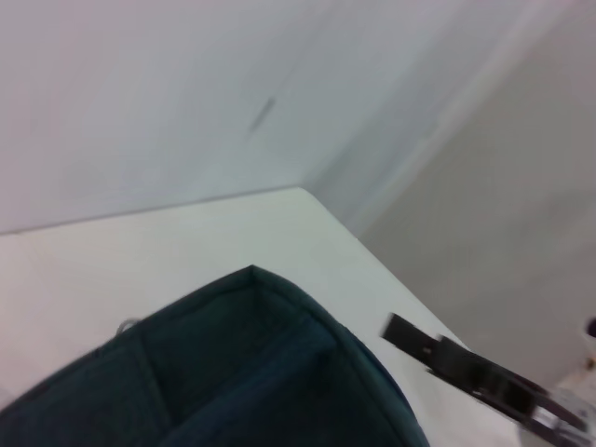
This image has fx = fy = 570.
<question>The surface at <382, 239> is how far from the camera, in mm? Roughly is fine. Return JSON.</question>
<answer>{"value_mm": 1527}</answer>
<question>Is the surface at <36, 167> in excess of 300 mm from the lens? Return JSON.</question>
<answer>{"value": true}</answer>
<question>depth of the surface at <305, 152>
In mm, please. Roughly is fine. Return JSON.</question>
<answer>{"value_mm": 739}</answer>
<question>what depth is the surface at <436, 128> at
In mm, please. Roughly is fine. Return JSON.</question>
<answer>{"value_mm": 1151}</answer>
